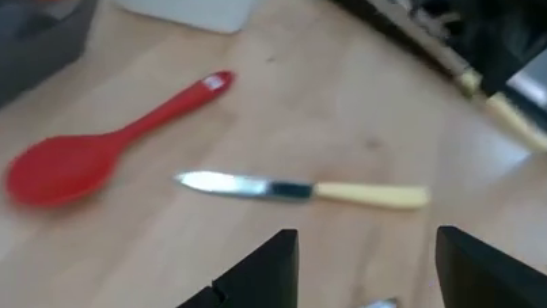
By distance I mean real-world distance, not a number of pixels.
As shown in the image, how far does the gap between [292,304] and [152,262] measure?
0.613 ft

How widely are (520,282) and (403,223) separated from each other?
11.96 inches

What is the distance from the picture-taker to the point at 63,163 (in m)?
0.27

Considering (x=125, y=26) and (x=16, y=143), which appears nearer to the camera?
(x=16, y=143)

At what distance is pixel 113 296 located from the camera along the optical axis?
9.51 inches

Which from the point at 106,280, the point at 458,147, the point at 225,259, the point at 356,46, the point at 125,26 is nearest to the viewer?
the point at 106,280

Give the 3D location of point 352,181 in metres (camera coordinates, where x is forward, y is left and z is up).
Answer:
(0.372, -0.068, -0.023)

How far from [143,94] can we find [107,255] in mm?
136

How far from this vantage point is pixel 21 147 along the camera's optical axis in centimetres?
28.1

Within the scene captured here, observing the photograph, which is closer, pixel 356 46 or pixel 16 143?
pixel 16 143

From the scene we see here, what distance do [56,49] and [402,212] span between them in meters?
0.29

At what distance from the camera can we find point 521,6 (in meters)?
0.29

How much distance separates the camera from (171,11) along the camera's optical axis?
40.4cm

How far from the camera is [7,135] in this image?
28.2 cm

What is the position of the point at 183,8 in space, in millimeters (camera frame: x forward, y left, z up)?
(402, 77, 128)

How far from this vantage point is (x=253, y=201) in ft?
1.04

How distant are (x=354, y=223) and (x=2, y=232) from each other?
22.7 centimetres

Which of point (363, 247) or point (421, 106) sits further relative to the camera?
point (421, 106)

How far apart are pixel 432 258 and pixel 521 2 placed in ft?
0.67

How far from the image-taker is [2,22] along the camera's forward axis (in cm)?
23.9

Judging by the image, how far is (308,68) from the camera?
45.6 centimetres

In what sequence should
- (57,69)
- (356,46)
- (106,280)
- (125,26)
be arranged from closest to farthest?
(106,280) → (57,69) → (125,26) → (356,46)

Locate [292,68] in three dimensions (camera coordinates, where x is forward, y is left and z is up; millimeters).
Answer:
(445, -21, 86)
